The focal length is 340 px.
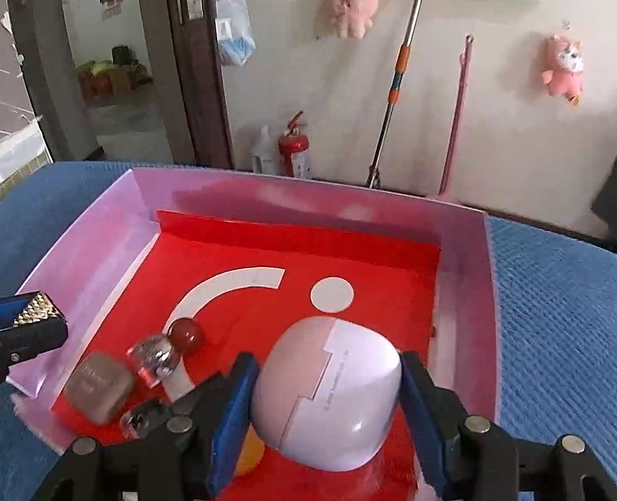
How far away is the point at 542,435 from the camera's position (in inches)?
6.37

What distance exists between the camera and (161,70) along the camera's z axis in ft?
4.330

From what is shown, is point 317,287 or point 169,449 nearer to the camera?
point 169,449

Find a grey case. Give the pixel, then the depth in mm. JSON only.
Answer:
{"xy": [99, 385], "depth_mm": 184}

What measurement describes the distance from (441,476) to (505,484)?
0.63 inches

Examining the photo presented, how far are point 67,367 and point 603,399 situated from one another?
1.410 ft

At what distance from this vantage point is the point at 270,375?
102 millimetres

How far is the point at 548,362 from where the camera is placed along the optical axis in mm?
200

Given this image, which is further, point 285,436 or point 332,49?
point 332,49

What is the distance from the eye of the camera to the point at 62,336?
151 millimetres

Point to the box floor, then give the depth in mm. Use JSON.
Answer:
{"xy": [382, 271], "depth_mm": 261}

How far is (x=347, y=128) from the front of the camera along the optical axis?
1318 millimetres

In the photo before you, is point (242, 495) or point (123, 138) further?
point (123, 138)

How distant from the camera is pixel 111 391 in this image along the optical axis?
0.183 metres

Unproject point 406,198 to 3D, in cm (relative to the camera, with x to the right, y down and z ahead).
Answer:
(6.9, -3.7, 23.2)

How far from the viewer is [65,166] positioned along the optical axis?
48.6 centimetres

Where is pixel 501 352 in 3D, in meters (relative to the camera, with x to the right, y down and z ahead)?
(0.141, 0.073, 0.212)

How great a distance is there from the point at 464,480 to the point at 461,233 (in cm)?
19.9

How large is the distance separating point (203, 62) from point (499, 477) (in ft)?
2.628
